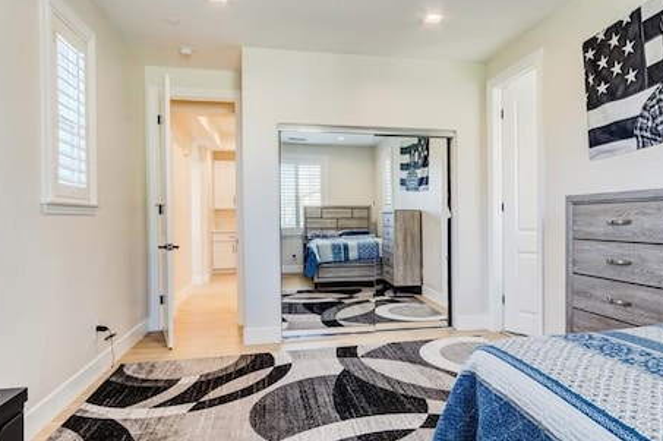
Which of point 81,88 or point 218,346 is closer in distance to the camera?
point 81,88

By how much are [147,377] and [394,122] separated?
9.22 feet

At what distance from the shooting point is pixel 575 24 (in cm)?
269

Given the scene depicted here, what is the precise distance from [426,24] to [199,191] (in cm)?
493

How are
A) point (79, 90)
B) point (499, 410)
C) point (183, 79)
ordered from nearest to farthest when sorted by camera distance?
point (499, 410)
point (79, 90)
point (183, 79)

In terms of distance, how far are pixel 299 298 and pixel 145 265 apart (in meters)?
1.50

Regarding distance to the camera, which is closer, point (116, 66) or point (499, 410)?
point (499, 410)

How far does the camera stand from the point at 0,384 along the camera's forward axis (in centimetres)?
202

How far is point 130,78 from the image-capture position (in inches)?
156

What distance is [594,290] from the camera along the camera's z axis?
6.56 feet

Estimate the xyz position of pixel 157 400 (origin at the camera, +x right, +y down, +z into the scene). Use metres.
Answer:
(-1.00, 1.05, 2.61)

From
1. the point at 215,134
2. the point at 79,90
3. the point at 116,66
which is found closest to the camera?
the point at 79,90

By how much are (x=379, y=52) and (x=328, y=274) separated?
2224mm

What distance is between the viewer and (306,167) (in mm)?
4117

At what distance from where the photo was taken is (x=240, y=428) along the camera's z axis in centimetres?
219

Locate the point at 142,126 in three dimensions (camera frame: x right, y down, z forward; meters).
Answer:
(-1.76, -0.89, 4.21)

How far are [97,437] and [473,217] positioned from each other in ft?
10.7

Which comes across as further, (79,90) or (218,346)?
(218,346)

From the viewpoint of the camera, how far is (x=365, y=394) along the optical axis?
2511mm

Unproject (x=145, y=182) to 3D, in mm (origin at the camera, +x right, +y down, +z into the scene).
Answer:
(-1749, -368, 4253)

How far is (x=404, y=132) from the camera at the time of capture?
392cm

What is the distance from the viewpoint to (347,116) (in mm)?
3805

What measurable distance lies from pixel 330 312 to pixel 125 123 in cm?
251
